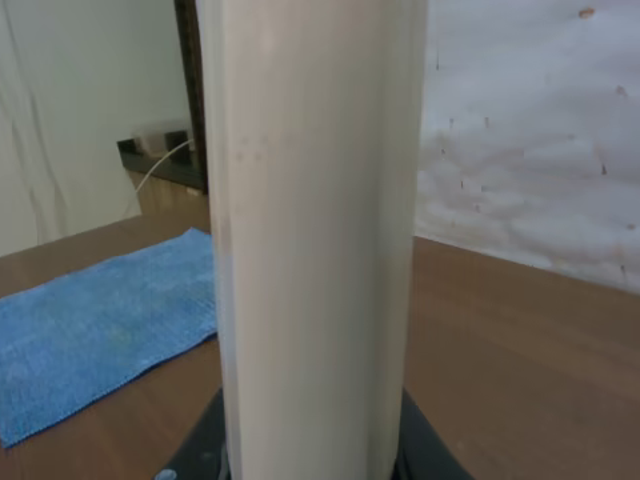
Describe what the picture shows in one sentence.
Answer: A tall off-white cylindrical object fills the middle of the view, with a blue cloth lying on a brown surface to its left and a spotted whitish backdrop behind.
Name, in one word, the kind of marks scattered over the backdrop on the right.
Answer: Spots
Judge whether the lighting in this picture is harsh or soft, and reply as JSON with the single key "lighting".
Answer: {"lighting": "soft"}
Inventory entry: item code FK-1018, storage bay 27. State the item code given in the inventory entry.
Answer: FK-1018
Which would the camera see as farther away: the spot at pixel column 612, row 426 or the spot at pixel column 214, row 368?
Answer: The spot at pixel column 214, row 368
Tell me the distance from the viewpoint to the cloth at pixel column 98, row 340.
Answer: About 42.8 cm
